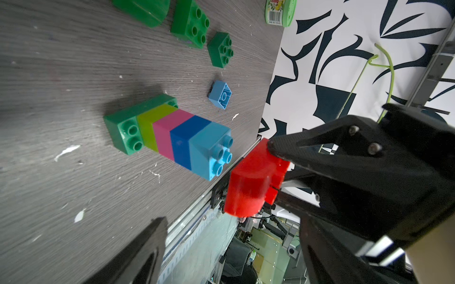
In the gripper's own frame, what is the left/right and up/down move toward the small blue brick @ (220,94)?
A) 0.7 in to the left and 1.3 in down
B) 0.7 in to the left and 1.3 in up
B
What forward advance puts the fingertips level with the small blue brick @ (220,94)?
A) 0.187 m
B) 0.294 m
A
